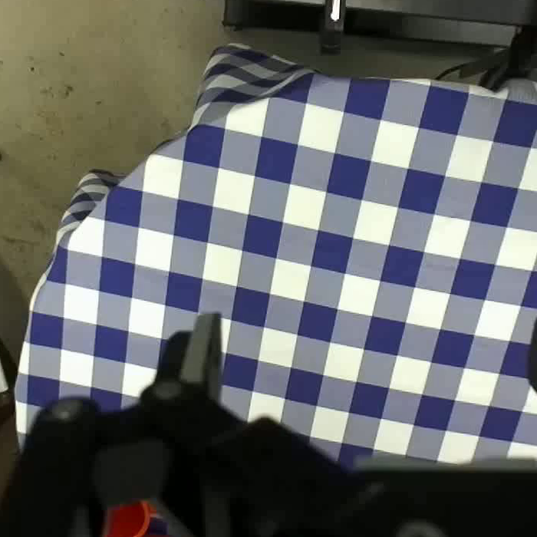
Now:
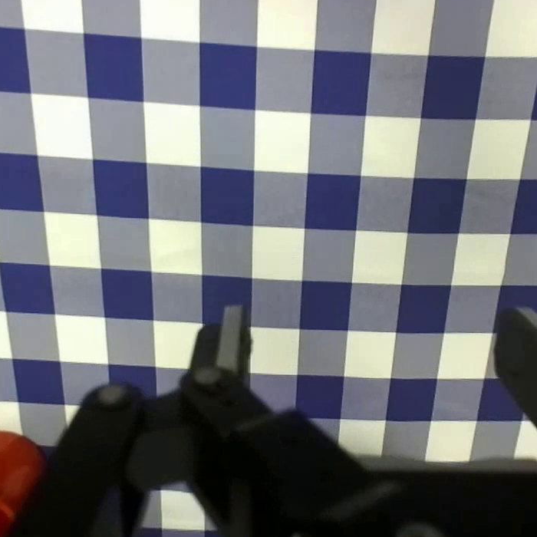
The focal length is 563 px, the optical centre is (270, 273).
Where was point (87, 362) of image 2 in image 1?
hidden
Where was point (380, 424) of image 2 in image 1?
hidden
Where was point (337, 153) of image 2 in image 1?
[407, 237]
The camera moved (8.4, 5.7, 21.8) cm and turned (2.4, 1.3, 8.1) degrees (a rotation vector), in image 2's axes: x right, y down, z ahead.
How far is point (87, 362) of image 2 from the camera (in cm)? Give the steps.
In image 1: hidden, so can't triangulate
Estimated depth ≈ 48.7 cm
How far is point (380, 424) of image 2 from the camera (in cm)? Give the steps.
In image 1: hidden, so can't triangulate
Estimated depth ≈ 50.5 cm
